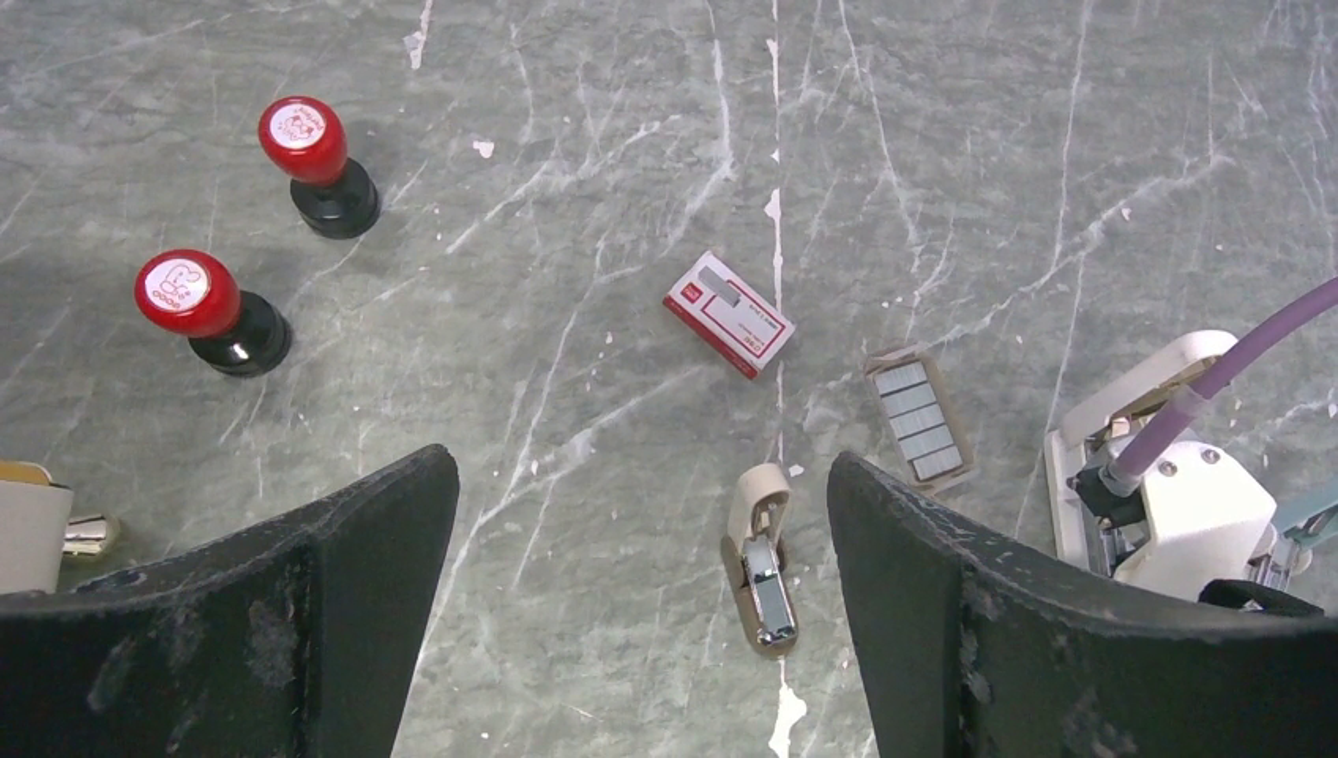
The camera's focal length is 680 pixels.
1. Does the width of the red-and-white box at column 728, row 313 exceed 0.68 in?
yes
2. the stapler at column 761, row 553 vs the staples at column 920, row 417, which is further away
the staples
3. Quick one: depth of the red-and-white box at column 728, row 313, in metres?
0.385 m
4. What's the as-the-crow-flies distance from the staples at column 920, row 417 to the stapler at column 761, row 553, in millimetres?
133 mm
